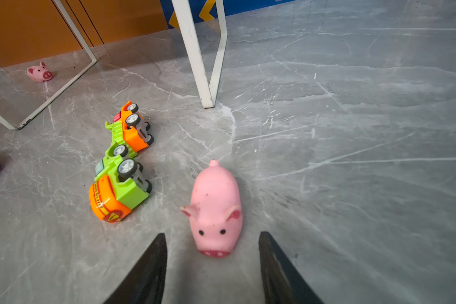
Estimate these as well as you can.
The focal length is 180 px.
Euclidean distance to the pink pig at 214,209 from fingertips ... 1.5 cm.
